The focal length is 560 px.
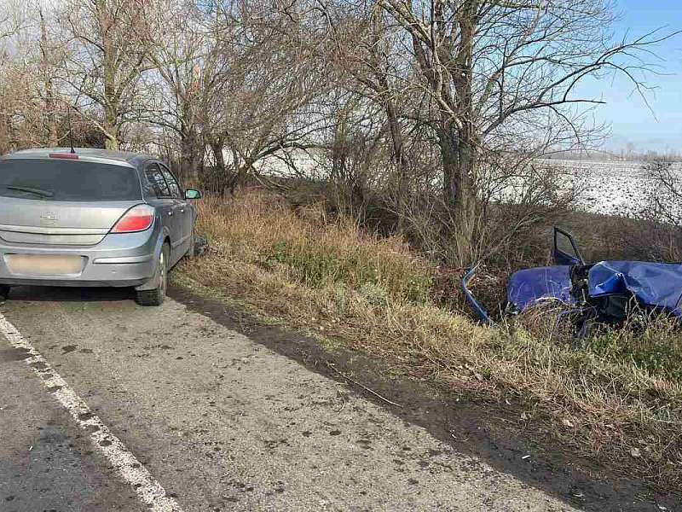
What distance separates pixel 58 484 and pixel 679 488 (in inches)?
133

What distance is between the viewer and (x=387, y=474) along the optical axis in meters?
3.18

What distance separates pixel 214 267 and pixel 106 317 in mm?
2200

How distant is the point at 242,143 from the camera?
13100mm

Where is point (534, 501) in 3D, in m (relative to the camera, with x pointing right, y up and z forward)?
(1.04, -1.31, 3.02)

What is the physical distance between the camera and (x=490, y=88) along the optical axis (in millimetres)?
8609

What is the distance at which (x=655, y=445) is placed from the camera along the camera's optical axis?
3.53 m

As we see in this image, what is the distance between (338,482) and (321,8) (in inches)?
293

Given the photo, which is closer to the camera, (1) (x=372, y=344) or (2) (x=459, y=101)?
(1) (x=372, y=344)

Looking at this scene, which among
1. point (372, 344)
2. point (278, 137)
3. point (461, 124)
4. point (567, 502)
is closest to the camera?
point (567, 502)

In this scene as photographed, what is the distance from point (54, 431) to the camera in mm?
3453

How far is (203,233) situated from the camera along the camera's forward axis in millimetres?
10203

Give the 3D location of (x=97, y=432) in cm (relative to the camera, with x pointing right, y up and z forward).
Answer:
(-152, -110, 346)

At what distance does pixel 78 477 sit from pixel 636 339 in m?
4.46

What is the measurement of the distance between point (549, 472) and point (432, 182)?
23.7 feet

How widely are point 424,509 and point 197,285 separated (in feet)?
16.2

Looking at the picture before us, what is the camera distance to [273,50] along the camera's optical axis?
9232 mm

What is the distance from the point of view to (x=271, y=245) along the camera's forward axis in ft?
29.9

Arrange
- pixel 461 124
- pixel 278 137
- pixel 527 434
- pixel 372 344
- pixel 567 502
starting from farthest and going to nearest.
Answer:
pixel 278 137 → pixel 461 124 → pixel 372 344 → pixel 527 434 → pixel 567 502

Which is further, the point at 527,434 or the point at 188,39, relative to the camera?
the point at 188,39

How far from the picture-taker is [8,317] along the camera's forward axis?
5548mm

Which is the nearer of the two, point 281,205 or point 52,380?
point 52,380

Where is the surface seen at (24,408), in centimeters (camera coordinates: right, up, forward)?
(-214, -103, 373)
